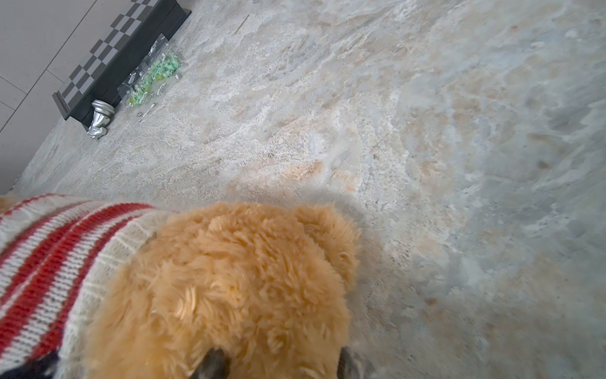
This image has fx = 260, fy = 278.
In this image, which is closer: the surface at (141, 292) or the surface at (498, 80)?
=> the surface at (141, 292)
Please report the distance between the lens and the surface at (565, 58). (Unit: m)
=> around 0.182 meters
I'd like to know the distance between the surface at (141, 292) and the surface at (337, 100). (Unit: m)
=> around 0.200 meters
Please report the distance between the lens and the surface at (491, 374). (Unit: m)
=> around 0.124 meters
Which is further into the scene, the surface at (337, 100) or the surface at (571, 207)?
=> the surface at (337, 100)
For the log: distance between the surface at (420, 202) and the surface at (498, 80)? (Unit: m)
=> around 0.094 meters
Estimate the camera's range to the surface at (420, 202). (Unit: m)
=> around 0.171 meters
